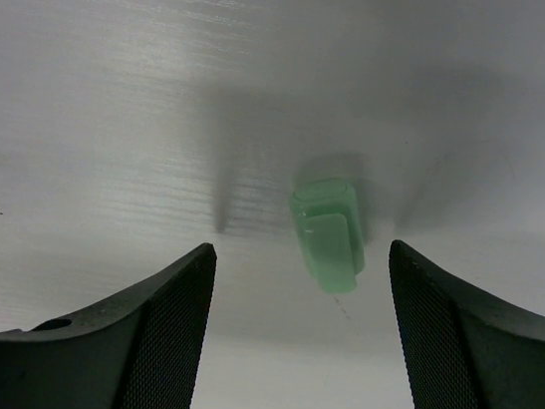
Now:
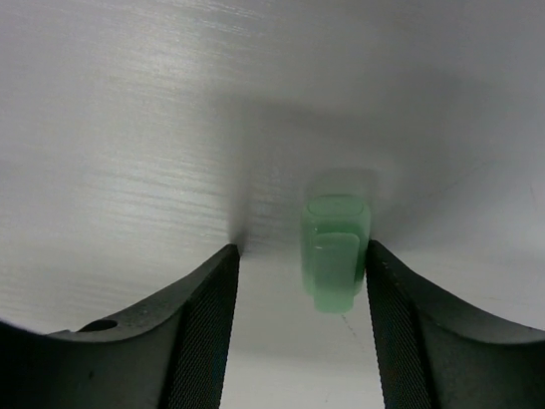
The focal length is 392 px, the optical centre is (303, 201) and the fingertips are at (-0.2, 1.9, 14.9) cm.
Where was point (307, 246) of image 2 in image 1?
[298, 230]
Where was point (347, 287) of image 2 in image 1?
[342, 269]
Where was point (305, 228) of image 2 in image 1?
[294, 213]
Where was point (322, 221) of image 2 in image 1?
[309, 206]
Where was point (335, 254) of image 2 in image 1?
[325, 236]
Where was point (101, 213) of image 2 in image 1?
[98, 201]
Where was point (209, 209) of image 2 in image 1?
[201, 195]
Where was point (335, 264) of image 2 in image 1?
[326, 246]
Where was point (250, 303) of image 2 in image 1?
[243, 288]
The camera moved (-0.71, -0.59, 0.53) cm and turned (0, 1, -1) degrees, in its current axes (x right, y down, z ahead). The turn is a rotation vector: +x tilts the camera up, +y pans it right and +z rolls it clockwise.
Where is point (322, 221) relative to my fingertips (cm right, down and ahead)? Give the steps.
Match in image 1: (309, 206)
Lens distortion: small
With the camera's turn undone = (309, 206) rotated by (0, -1, 1) degrees = (302, 206)
Shift in x = 302 - 322 = -20 px
Pixels from centre = 302 - 303 = -1 px
Depth = (focal length · move right - pixels from centre · move ahead) / shift = (392 · (-0.71) - (-1) · 0.53) / (-20) = (-278.32 - (-0.53)) / (-20) = -277.79 / (-20) = 13.9 cm
Right of the camera = (x - centre x) · depth / focal length = (322 - 303) · 13.9 / 392 = 0.7 cm
Down from the camera = (y - centre y) · depth / focal length = (221 - 201) · 13.9 / 392 = 0.7 cm
Offset = (right, down, depth) - fingertips = (0.7, 0.7, 13.9) - (-0.2, 1.9, 14.9) = (0.9, -1.2, -1.0) cm
Between the fingers? maybe
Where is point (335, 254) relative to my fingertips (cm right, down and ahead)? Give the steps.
Match in image 1: (325, 236)
Lens distortion: small
With the camera's turn undone = (325, 236) rotated by (0, -1, 1) degrees = (318, 236)
Shift in y = 236 - 254 = -18 px
Pixels from centre = 236 - 201 = 35 px
Depth = (focal length · move down - pixels from centre · move ahead) / shift = (392 · (-0.59) - 35 · 0.53) / (-18) = (-231.28 - 18.55) / (-18) = -249.83 / (-18) = 13.9 cm
Right of the camera = (x - centre x) · depth / focal length = (335 - 303) · 13.9 / 392 = 1.1 cm
Down from the camera = (y - centre y) · depth / focal length = (254 - 201) · 13.9 / 392 = 1.9 cm
Offset = (right, down, depth) - fingertips = (1.1, 1.9, 13.9) - (-0.2, 1.9, 14.9) = (1.3, 0.0, -1.0) cm
Between the fingers? yes
